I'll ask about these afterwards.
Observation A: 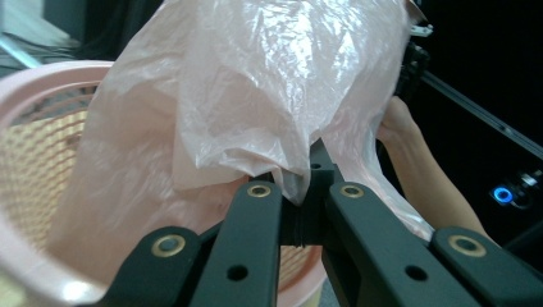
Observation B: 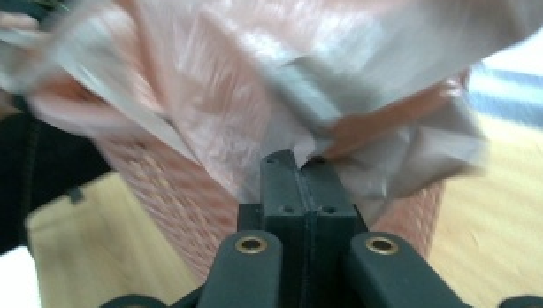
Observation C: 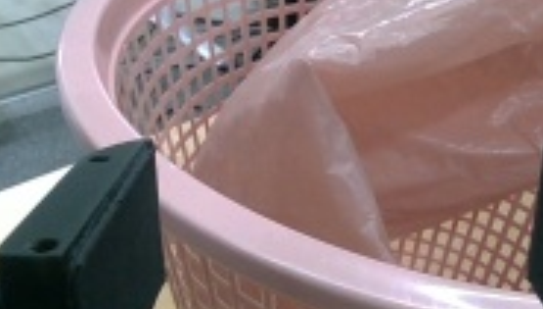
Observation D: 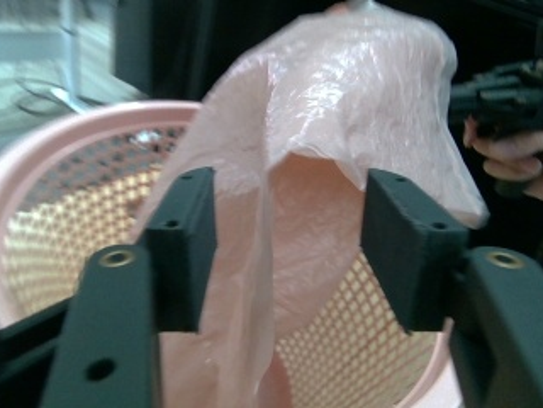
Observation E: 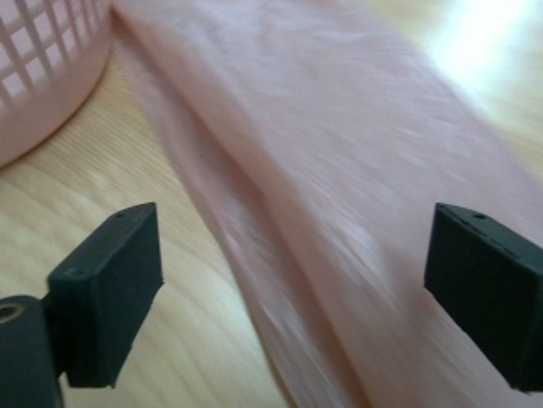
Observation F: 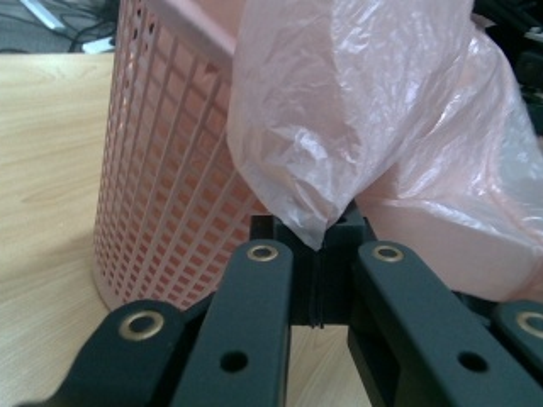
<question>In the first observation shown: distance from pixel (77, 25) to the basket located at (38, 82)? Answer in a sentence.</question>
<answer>From pixel (77, 25) to the basket located at (38, 82) it is 179.6cm.</answer>
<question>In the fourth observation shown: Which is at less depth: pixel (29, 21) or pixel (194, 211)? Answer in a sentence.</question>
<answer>Looking at pixel (29, 21) and pixel (194, 211), the camera sits closer to pixel (194, 211).</answer>
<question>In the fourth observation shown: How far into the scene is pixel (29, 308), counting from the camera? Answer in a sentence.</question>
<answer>Looking through the camera, pixel (29, 308) is about 19.0cm away.</answer>
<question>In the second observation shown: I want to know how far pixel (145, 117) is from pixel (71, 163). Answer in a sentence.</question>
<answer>The 3D distance between pixel (145, 117) and pixel (71, 163) comes to 124.3cm.</answer>
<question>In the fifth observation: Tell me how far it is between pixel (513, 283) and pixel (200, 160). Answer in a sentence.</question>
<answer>Measured point to point, pixel (513, 283) and pixel (200, 160) are 12.5cm apart.</answer>
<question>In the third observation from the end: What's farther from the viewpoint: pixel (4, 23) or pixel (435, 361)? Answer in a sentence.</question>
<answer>Ranking pixel (4, 23) and pixel (435, 361) by depth, the farther comes out as pixel (4, 23).</answer>
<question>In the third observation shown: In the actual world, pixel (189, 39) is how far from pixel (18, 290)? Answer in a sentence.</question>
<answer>The real-world distance between pixel (189, 39) and pixel (18, 290) is approximately 21.9cm.</answer>
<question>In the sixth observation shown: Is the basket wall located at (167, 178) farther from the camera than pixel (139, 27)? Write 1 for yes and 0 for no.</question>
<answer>1</answer>
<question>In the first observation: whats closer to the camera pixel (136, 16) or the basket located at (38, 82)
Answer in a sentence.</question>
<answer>Between pixel (136, 16) and the basket located at (38, 82), the one that comes first in depth is the basket located at (38, 82).</answer>
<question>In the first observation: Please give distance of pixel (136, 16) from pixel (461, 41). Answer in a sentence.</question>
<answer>In the real scene, pixel (136, 16) and pixel (461, 41) are separated by 144.9cm, point to point.</answer>
